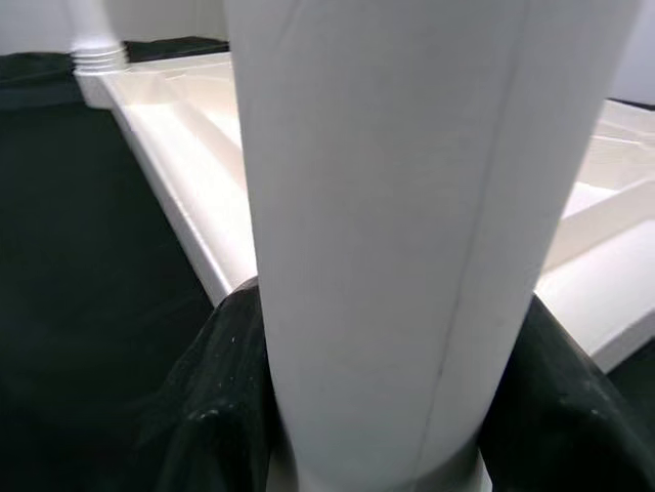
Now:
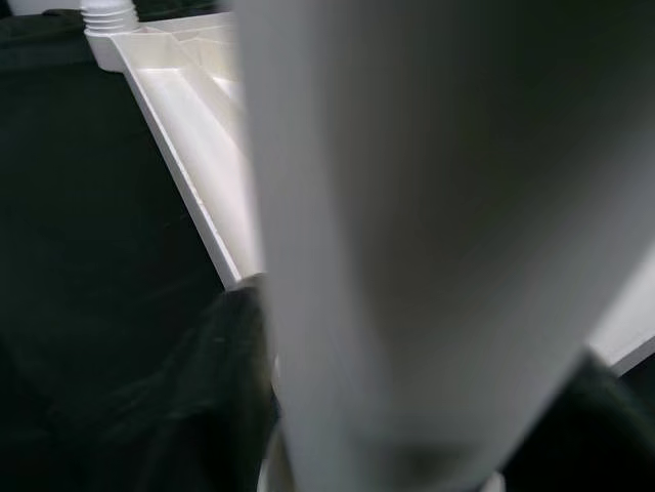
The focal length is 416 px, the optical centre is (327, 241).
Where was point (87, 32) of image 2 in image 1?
[77, 72]
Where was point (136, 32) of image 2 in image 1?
[125, 71]
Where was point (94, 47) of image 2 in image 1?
[83, 86]
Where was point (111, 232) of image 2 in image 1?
[101, 257]
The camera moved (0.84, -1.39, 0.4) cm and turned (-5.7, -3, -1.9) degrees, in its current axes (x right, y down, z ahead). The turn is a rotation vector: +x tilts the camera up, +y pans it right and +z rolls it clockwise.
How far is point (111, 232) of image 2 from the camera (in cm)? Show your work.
Match in image 1: (101, 257)
Lens distortion: small
With the camera's turn undone = (101, 257) rotated by (5.7, 3, 1.9) degrees = (128, 209)
Disparity in y = 209 - 232 = -23 px
Pixels from centre = 209 - 241 = -32 px
Depth = (focal length * move down - pixels from centre * move ahead) / disparity = (416 * (-1.39) - (-32) * 0.4) / (-23) = (-578.24 - (-12.8)) / (-23) = -565.44 / (-23) = 24.6 cm
